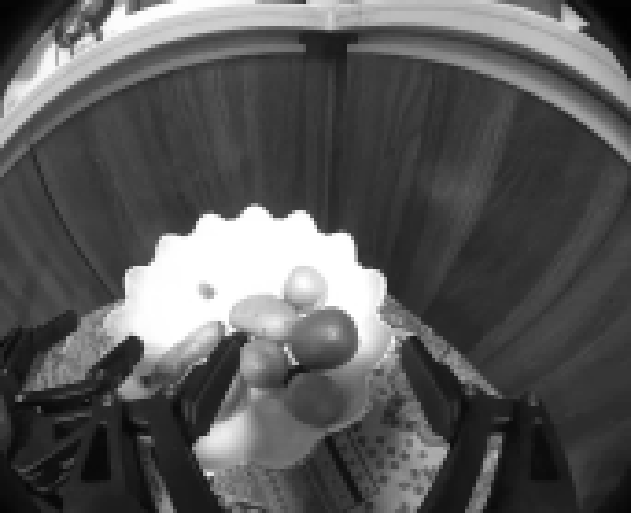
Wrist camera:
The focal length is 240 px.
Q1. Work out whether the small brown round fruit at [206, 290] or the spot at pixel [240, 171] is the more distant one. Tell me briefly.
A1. The spot at pixel [240, 171].

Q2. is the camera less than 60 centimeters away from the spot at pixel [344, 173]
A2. Yep

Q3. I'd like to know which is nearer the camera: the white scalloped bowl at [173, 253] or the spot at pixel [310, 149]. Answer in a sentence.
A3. It looks like the white scalloped bowl at [173, 253] is nearer.

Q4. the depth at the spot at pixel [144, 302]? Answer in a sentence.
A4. I'd say 22.3 centimeters.

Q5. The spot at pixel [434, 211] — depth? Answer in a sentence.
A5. The spot at pixel [434, 211] sits about 24.3 centimeters away.

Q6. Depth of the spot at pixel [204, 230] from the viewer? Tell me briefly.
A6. Maybe 28.0 centimeters.

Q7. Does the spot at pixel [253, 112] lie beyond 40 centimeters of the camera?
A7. Nope

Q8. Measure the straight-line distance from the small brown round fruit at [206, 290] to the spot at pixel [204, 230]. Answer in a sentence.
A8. It's about 7.6 centimeters.

